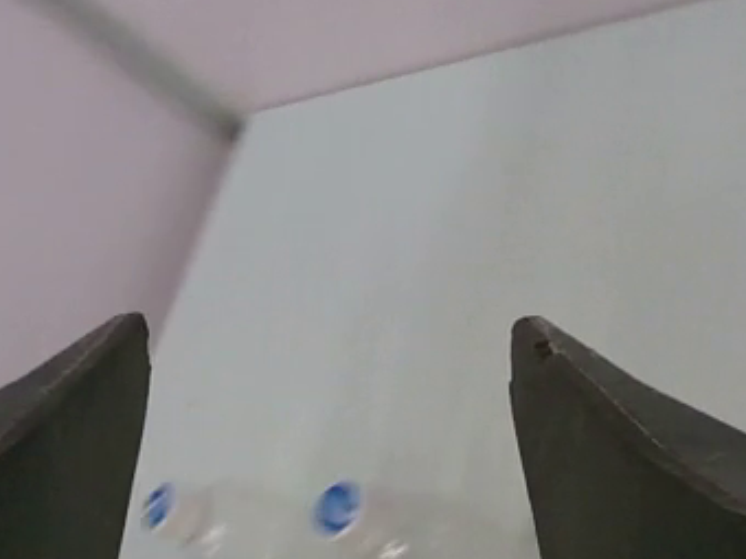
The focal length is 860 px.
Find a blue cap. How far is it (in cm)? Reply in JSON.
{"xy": [336, 507], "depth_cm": 40.0}
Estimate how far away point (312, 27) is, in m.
0.878
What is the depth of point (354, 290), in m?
0.794
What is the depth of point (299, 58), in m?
0.935
